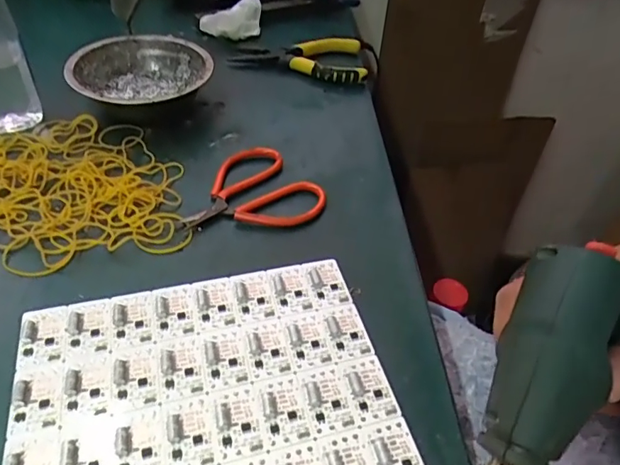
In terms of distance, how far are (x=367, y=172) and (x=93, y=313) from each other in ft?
0.781

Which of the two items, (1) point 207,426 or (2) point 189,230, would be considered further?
(2) point 189,230

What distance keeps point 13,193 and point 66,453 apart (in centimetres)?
21.3

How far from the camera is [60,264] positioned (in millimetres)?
332

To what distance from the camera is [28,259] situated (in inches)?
13.00

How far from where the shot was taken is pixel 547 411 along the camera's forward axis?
17.7 centimetres

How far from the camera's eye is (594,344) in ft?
0.590

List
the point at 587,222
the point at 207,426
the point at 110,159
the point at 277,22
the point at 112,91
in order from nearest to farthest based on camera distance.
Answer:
the point at 207,426
the point at 110,159
the point at 112,91
the point at 277,22
the point at 587,222

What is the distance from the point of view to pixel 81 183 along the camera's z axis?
0.373m

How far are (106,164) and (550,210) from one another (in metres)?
0.926

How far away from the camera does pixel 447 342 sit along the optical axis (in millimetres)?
465

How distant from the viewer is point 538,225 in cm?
105.8

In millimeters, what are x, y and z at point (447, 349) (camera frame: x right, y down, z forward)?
(129, 110, 458)

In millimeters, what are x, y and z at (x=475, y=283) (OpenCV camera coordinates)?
(389, 121, 1141)

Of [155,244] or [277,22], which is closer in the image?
[155,244]

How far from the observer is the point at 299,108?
471mm

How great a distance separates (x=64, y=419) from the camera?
0.845ft

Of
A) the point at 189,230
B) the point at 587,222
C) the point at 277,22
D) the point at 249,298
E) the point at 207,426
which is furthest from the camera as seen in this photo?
the point at 587,222

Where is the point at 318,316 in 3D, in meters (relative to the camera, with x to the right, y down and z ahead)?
(0.006, 0.055, 0.317)

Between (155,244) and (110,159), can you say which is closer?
(155,244)

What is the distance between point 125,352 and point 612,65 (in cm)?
80.3

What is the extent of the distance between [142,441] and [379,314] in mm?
160

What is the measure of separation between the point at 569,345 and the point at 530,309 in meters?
0.020
